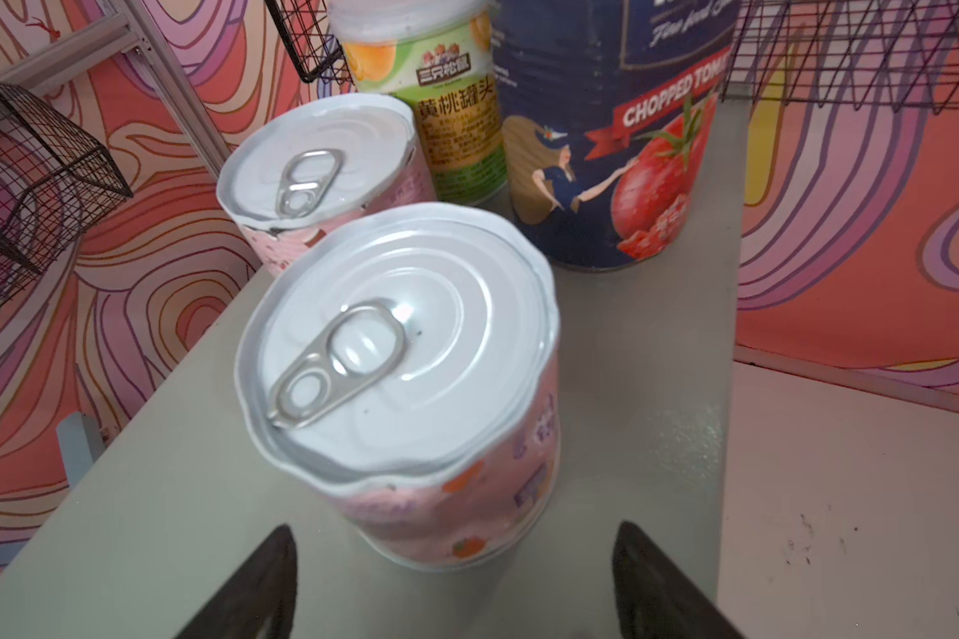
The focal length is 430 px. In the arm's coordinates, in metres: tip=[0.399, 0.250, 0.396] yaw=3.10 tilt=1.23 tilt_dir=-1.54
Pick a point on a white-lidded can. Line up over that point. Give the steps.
White-lidded can: at (422, 51)
Going straight down, the gripper lands at: (442, 548)
Offset right in the picture: about 0.002 m
Offset up in the picture: about 0.152 m
Picture right, in the arm's axes = (cos(yaw), sin(yaw)) = (cos(3.10), sin(3.10)) = (-0.999, 0.042)
Picture up, in the arm's axes = (-sin(yaw), cos(yaw)) = (-0.042, -0.999)
Move = offset right * picture right + offset up * picture up = 0.002 * (-0.999, 0.042) + 0.152 * (-0.042, -0.999) = (-0.008, -0.152) m
Target = tip + move = (0.399, 0.250) + (-0.008, -0.152) = (0.391, 0.098) m
Length of the move = sqrt((-0.008)^2 + (-0.152)^2) = 0.152 m
Lined up already (within 0.02 m)? 0.152 >= 0.02, so no
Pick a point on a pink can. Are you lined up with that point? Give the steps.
Pink can: at (403, 345)
Going straight down, the gripper lands at: (442, 548)
Offset right in the picture: about -0.002 m
Offset up in the picture: about 0.031 m
Picture right, in the arm's axes = (cos(yaw), sin(yaw)) = (cos(3.10), sin(3.10)) = (-0.999, 0.042)
Picture up, in the arm's axes = (-sin(yaw), cos(yaw)) = (-0.042, -0.999)
Move = offset right * picture right + offset up * picture up = -0.002 * (-0.999, 0.042) + 0.031 * (-0.042, -0.999) = (0.001, -0.031) m
Target = tip + move = (0.399, 0.250) + (0.001, -0.031) = (0.400, 0.219) m
Length of the move = sqrt(0.001^2 + (-0.031)^2) = 0.031 m
Lined up (within 0.02 m)? 0.031 >= 0.02, so no
